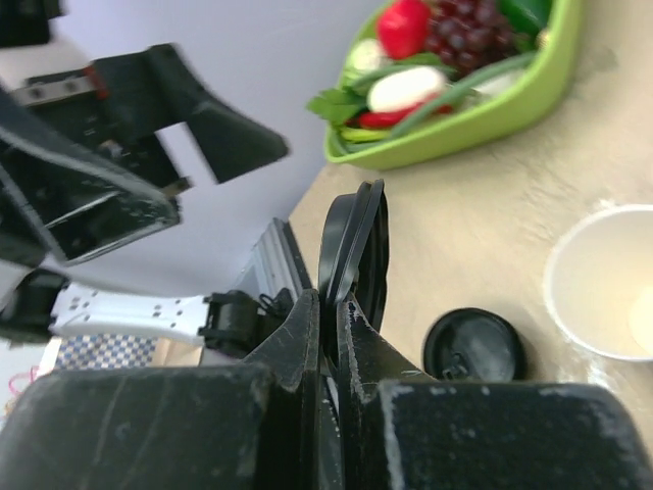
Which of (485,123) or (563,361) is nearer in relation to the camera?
(563,361)

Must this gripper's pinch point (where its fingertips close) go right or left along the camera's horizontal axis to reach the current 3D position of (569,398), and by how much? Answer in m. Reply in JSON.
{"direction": "right", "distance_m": 0.020}

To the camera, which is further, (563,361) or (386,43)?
(386,43)

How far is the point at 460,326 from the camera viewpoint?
1.246 ft

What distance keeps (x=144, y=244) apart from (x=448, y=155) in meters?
0.62

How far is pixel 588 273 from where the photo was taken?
26.3 cm

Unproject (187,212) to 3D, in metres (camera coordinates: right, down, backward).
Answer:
(-0.293, -0.076, -0.796)

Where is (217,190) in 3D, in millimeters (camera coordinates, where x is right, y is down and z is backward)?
(-228, -119, -783)

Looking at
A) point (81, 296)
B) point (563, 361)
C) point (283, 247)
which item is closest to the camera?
point (563, 361)

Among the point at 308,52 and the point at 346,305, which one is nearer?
the point at 346,305

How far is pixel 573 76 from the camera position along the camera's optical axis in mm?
411

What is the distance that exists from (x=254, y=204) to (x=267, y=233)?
72mm

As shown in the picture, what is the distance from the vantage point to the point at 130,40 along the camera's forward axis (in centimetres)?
59.3

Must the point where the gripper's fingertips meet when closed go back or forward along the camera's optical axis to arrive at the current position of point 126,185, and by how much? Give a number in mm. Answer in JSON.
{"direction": "forward", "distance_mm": 37}

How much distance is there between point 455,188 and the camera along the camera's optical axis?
490 mm

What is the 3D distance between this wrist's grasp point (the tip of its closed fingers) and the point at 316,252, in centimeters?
54.3

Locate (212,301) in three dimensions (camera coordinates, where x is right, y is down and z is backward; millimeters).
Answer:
(-173, 71, -570)

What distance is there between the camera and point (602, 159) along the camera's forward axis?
360mm

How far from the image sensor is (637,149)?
1.115 feet

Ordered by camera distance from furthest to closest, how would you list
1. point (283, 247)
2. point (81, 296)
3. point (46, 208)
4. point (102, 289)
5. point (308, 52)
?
point (102, 289), point (283, 247), point (308, 52), point (81, 296), point (46, 208)

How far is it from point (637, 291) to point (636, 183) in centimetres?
9.4

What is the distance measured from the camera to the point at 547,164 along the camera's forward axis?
40.2cm

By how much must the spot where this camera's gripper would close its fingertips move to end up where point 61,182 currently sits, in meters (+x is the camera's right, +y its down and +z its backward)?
(-0.141, -0.054, -0.057)

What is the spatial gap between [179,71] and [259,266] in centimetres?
59.7

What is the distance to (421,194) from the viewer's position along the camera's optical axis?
53.2 centimetres

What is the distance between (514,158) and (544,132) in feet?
0.12

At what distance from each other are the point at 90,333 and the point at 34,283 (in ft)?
0.31
